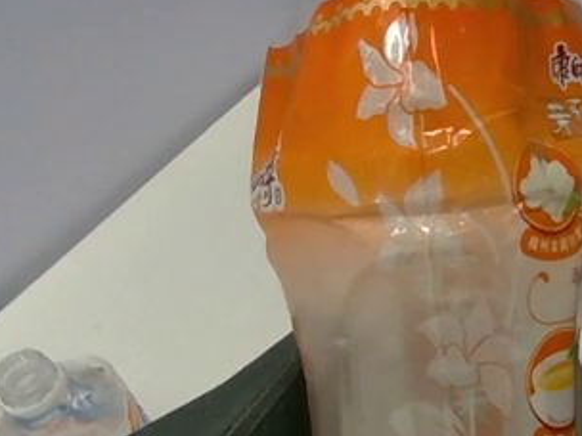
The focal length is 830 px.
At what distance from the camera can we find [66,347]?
713 millimetres

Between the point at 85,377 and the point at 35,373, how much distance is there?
0.086 feet

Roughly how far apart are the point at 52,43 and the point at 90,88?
2.20 inches

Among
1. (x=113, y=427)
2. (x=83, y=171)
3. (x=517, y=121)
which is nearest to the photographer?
(x=517, y=121)

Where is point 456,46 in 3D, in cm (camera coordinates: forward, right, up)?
(10.2, 2.1, 2.1)

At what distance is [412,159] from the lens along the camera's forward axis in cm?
10.0

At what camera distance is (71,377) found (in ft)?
1.480

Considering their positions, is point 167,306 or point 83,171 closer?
point 167,306

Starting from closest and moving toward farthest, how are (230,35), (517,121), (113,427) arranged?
(517,121)
(113,427)
(230,35)

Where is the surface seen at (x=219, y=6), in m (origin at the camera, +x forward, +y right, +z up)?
(0.869, -0.066, 0.209)

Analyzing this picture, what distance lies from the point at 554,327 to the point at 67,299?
0.688 metres

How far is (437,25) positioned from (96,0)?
27.50 inches

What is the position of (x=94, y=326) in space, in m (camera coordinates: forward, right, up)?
(0.725, -0.153, -0.089)

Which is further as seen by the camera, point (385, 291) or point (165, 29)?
point (165, 29)

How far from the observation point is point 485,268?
10.2 centimetres

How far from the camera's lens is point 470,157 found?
0.100m

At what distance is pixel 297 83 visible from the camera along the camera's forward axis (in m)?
0.111

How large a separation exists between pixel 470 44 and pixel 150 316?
0.637 m

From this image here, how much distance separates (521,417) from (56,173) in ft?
2.341

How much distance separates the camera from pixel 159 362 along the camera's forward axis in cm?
67.6

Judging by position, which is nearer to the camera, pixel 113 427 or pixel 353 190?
pixel 353 190

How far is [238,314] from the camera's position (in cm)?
69.4

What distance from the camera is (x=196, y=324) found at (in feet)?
2.284
